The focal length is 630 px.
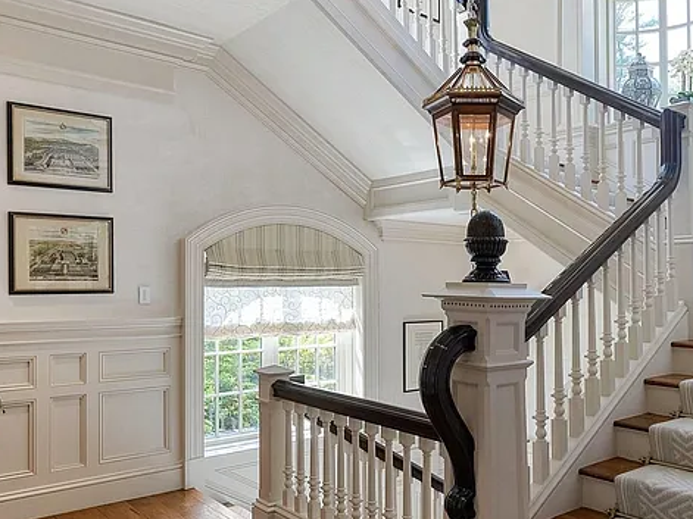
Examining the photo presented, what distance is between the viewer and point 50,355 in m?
3.95

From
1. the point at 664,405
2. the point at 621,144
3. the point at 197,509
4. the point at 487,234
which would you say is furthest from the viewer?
the point at 197,509

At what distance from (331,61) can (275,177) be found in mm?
1093

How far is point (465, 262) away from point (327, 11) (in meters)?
3.02

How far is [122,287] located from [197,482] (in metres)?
1.41

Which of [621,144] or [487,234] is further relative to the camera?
[621,144]

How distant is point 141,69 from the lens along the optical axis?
437 centimetres

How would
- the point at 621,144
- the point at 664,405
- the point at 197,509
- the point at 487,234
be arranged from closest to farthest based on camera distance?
the point at 487,234, the point at 664,405, the point at 621,144, the point at 197,509

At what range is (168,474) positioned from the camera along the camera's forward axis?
14.1ft

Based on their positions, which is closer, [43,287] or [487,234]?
[487,234]

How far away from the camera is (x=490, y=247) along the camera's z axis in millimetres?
2003

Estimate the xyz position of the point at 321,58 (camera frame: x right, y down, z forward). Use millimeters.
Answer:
(-141, -1278, 4160)

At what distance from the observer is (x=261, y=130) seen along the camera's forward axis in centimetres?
484

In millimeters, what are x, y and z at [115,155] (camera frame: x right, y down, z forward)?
(-1434, -650, 4259)

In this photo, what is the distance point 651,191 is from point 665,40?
9.34ft

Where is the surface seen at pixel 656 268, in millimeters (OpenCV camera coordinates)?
(1446, 39, 2787)

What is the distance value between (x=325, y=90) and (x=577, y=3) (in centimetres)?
235

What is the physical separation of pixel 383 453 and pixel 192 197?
260cm

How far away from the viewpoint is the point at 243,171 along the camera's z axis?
476cm

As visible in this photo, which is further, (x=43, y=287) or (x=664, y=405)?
(x=43, y=287)

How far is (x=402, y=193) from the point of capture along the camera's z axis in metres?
4.92

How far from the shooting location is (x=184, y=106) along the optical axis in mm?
4539

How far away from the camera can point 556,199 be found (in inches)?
139
